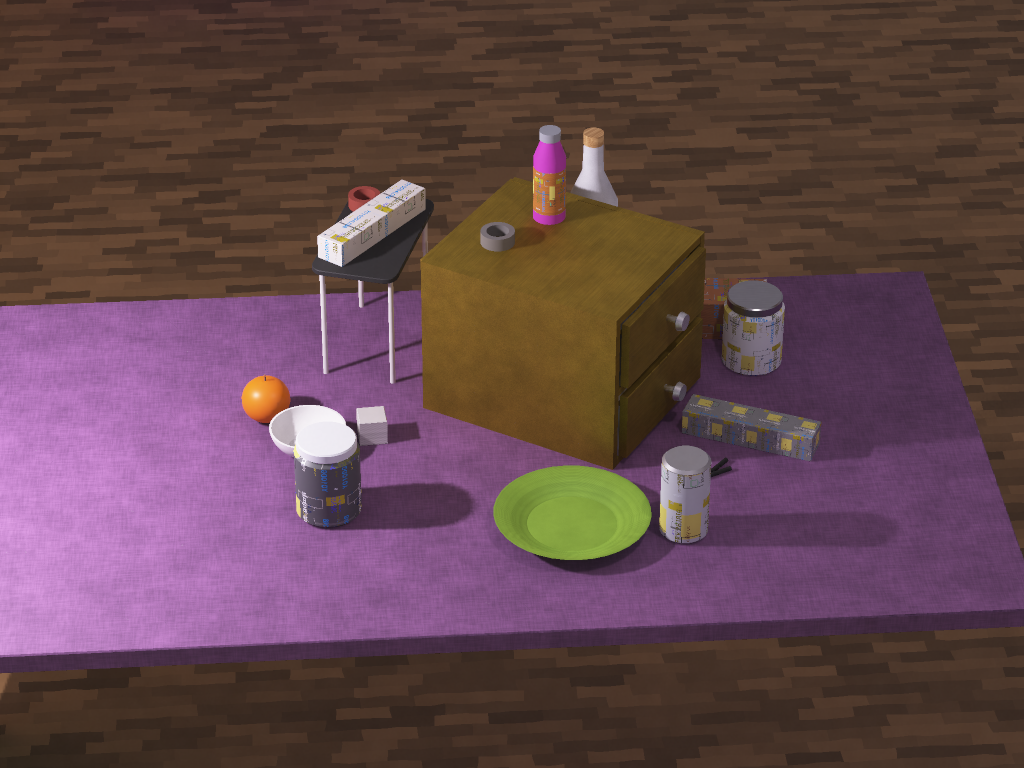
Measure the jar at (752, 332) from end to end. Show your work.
True size ≈ 13.7 cm
Edges: (750, 375), (756, 281)
Size in the image = √((756 − 750)² + (375 − 281)²) = 94 px
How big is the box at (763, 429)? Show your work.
True size ≈ 19.7 cm
Edges: (683, 412), (819, 442)
Size in the image = √((819 − 683)² + (442 − 412)²) = 139 px
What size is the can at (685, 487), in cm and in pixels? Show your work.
True size ≈ 13.3 cm
Edges: (683, 543), (687, 446)
Size in the image = √((687 − 683)² + (543 − 446)²) = 97 px
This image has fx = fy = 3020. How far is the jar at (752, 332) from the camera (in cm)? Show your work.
Distance from the camera = focal length × true size / size in the image = 3020 × 13.7 / 94 = 440.1 cm
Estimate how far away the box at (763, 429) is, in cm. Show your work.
Distance from the camera = focal length × true size / size in the image = 3020 × 19.7 / 139 = 428.0 cm
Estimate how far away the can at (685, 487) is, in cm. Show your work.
Distance from the camera = focal length × true size / size in the image = 3020 × 13.3 / 97 = 414.1 cm
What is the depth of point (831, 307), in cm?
456.8
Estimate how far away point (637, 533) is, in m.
4.066
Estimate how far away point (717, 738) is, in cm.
502.4
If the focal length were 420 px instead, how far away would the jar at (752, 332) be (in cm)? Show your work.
Distance from the camera = focal length × true size / size in the image = 420 × 13.7 / 94 = 61.2 cm
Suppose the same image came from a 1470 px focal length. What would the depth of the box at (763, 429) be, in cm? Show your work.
Distance from the camera = focal length × true size / size in the image = 1470 × 19.7 / 139 = 208.3 cm
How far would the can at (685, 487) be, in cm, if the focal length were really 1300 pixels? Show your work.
Distance from the camera = focal length × true size / size in the image = 1300 × 13.3 / 97 = 178.2 cm
